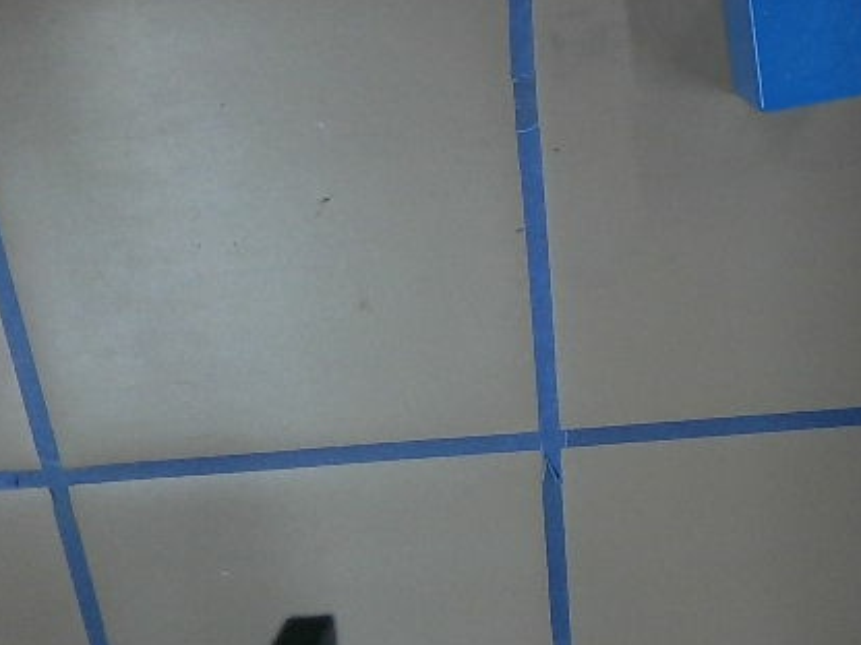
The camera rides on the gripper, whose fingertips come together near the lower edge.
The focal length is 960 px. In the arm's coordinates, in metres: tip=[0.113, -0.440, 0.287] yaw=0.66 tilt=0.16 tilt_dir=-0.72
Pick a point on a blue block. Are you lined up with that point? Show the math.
Blue block: at (804, 27)
Spot straight below the gripper: (562, 249)
Gap right in the image ≈ 0.091 m
Gap up in the image ≈ 0.096 m
Image right, in the arm's axes = (cos(yaw), sin(yaw)) = (cos(0.66), sin(0.66)) = (0.790, 0.613)
Image up, in the arm's axes = (-sin(yaw), cos(yaw)) = (-0.613, 0.790)
Move = gap right × image right + gap up × image up = 0.091 × (0.790, 0.613) + 0.096 × (-0.613, 0.790) = (0.013, 0.132) m
New position = tip + move = (0.113, -0.440) + (0.013, 0.132) = (0.126, -0.308) m
Distance to move = √(0.013² + 0.132²) = 0.133 m
Lined up (within 0.02 m)? 0.133 ≥ 0.02, so no
